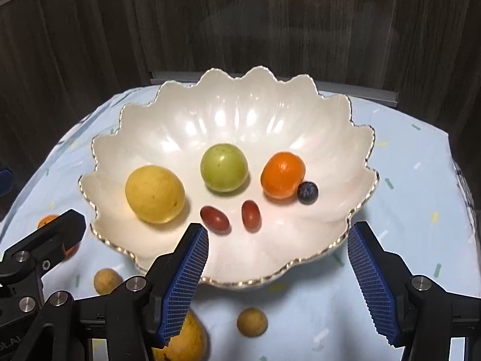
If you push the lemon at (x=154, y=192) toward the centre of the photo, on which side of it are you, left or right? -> left
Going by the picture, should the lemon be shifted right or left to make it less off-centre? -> right
